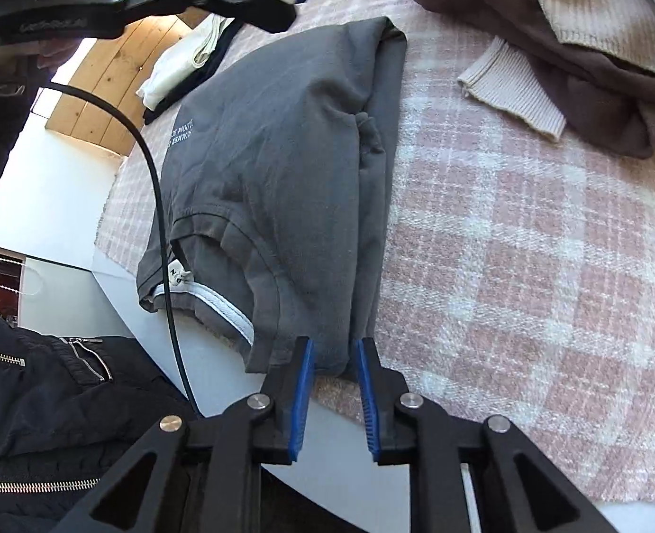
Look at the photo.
> What is the depth value of the spot at pixel (381,91)?
A. 16.6 centimeters
B. 75.9 centimeters
C. 35.5 centimeters
A. 16.6 centimeters
> I need to know which is nearer the camera, the spot at pixel (136,154) or the spot at pixel (340,262).
A. the spot at pixel (340,262)
B. the spot at pixel (136,154)
A. the spot at pixel (340,262)
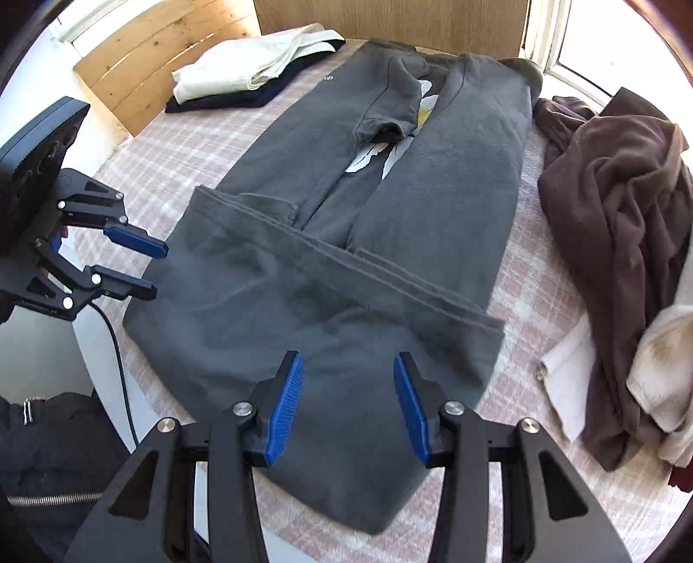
> What is the depth value of the spot at pixel (243,260)?
A. 12.1 centimeters
B. 19.2 centimeters
B. 19.2 centimeters
> I need to know which is nearer the camera, the spot at pixel (189,405) or the spot at pixel (177,262).
A. the spot at pixel (177,262)
B. the spot at pixel (189,405)
B. the spot at pixel (189,405)
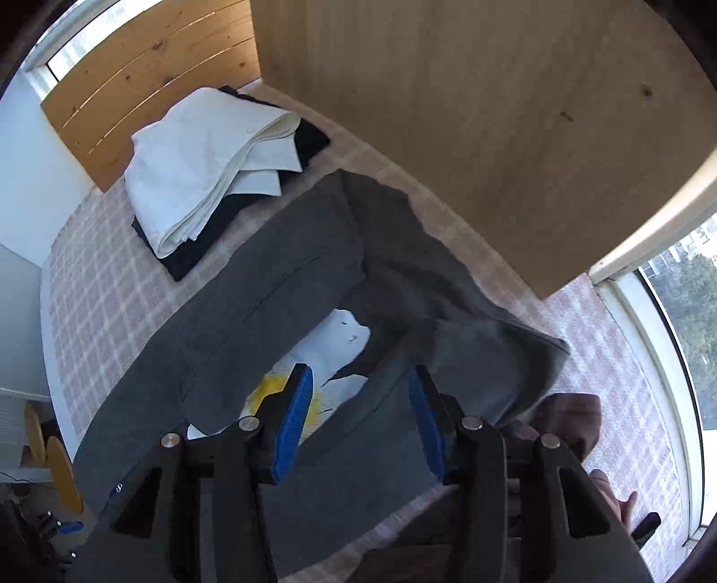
> What is the depth value of the spot at pixel (500,442)?
A. 25.5 centimeters
B. 6.2 centimeters
C. 12.6 centimeters
D. 3.1 centimeters
B. 6.2 centimeters
> I need to know which is nearer the camera, the spot at pixel (467,144) or the spot at pixel (576,234).
A. the spot at pixel (576,234)
B. the spot at pixel (467,144)
A. the spot at pixel (576,234)
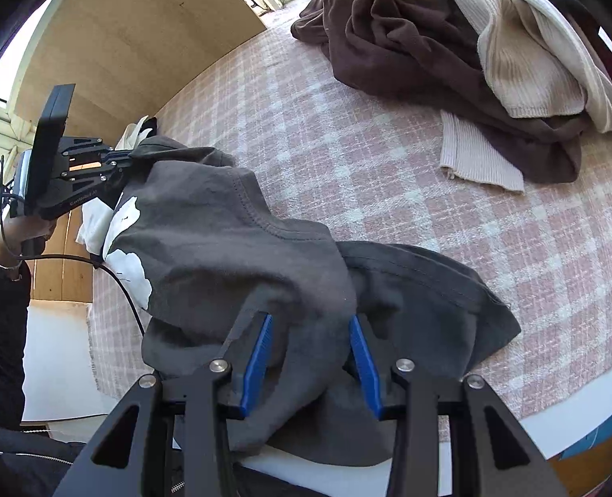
> What is the depth value of the spot at pixel (297,86)?
A. 56.2 centimeters
B. 26.6 centimeters
B. 26.6 centimeters
> I need to know which is nearer the camera, the spot at pixel (320,431) or the spot at pixel (367,113).
A. the spot at pixel (367,113)
B. the spot at pixel (320,431)
B. the spot at pixel (320,431)
